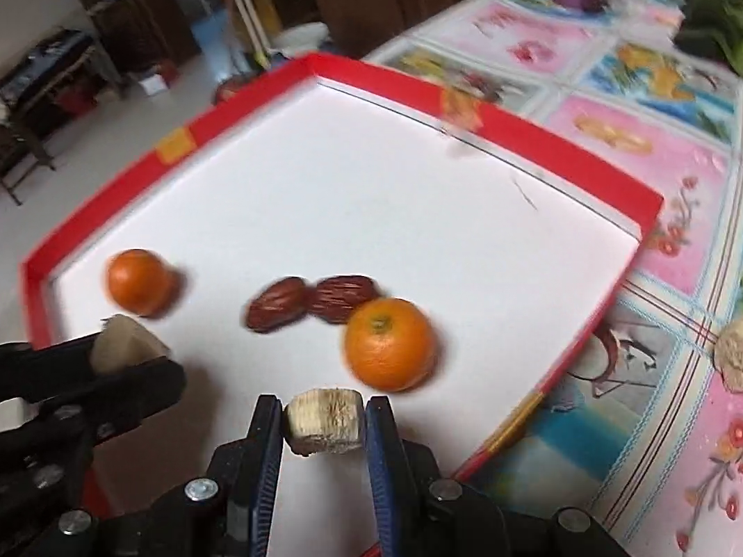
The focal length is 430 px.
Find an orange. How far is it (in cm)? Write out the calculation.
Position in the image: (388, 336)
Opposite edges: (343, 344), (436, 344)
Apparent size = 436 - 343 = 93 px
Actual size ≈ 3.1 cm
Depth = focal length · actual size / apparent size = 430 · 3.1 / 93 = 14.3 cm
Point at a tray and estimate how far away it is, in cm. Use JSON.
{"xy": [329, 167], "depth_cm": 23.3}
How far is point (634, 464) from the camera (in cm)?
10.9
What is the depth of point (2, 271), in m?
1.944
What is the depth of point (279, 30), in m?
1.752
